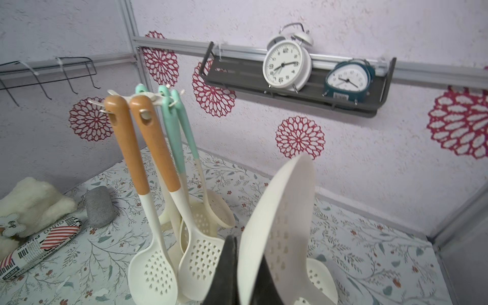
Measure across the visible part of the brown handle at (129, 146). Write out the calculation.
Actual size ~ 12.5 cm
Edges: (112, 95), (146, 194)
Apparent size = sqrt((146 - 112)**2 + (194 - 95)**2) = 105 px
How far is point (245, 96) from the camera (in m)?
0.632
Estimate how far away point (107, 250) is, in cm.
46.2
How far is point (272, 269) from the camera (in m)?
0.122
